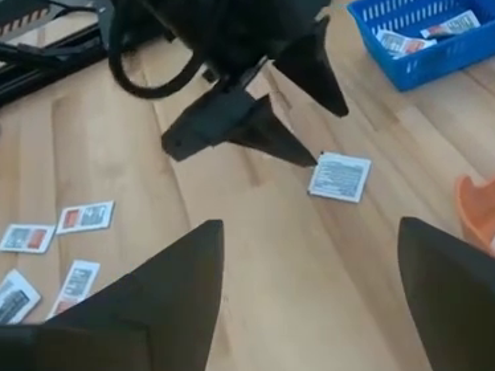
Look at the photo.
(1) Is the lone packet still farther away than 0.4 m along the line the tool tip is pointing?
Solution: no
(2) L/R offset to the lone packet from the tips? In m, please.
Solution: 0.05 to the right
